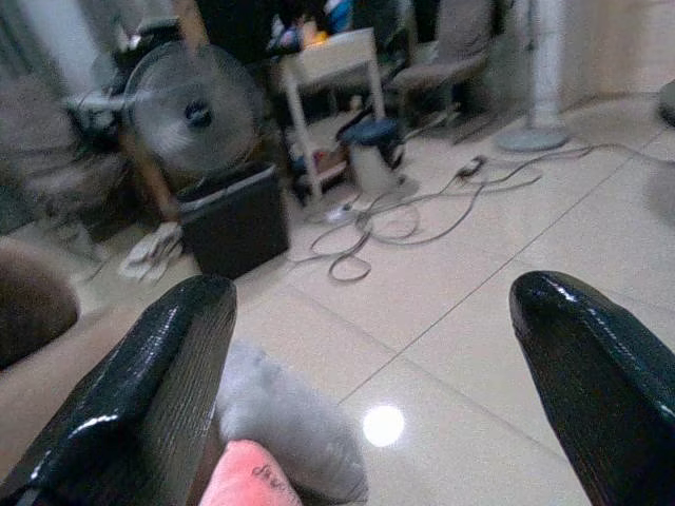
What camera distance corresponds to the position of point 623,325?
0.236 feet

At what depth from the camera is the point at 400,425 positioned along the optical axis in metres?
0.958

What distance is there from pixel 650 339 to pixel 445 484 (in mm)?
889

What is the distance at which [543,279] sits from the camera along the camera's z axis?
0.092 meters

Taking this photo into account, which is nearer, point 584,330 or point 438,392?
point 584,330

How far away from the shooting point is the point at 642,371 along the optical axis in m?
0.063

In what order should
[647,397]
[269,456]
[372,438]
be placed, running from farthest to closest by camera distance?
[372,438]
[269,456]
[647,397]

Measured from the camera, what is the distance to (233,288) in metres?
0.103

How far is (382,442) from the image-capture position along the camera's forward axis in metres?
0.933

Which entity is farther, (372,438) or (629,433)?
(372,438)

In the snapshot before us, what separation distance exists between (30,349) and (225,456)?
57.2cm

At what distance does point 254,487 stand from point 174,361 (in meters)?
0.614

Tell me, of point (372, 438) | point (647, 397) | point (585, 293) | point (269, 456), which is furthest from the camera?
point (372, 438)

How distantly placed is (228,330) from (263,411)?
0.644 metres

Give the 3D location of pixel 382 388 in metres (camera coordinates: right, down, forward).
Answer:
(0.107, 0.335, 1.054)

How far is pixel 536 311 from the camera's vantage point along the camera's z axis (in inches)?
3.53

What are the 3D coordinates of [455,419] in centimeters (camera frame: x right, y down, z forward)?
(25.5, 36.7, 94.2)

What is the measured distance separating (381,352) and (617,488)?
1115mm

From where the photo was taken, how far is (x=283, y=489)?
2.055 feet

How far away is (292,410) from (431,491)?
1.065 feet

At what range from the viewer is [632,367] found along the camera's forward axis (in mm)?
64

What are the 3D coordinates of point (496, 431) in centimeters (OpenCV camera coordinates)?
(32.8, 37.6, 89.5)

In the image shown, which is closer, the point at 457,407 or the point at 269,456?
the point at 269,456
